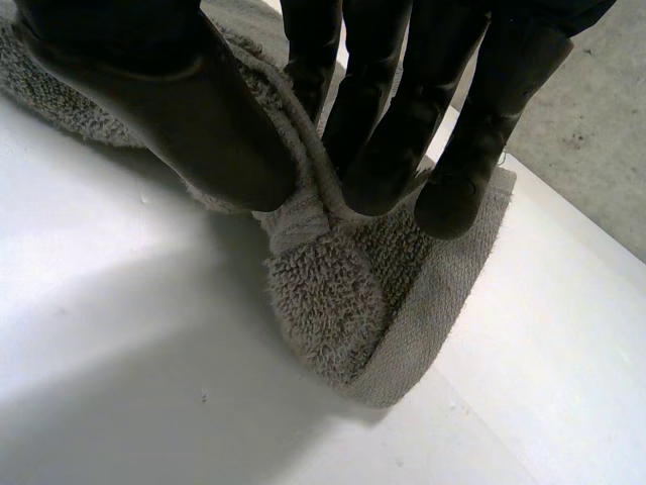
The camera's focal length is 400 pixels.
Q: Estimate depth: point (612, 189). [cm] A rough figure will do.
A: 57 centimeters.
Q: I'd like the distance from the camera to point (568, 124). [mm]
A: 588 millimeters.
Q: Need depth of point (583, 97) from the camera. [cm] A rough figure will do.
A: 57 centimeters.
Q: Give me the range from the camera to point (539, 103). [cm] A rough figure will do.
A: 60 centimeters.
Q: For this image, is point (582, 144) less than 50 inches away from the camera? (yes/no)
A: Yes.
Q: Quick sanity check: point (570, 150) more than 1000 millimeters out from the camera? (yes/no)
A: No.
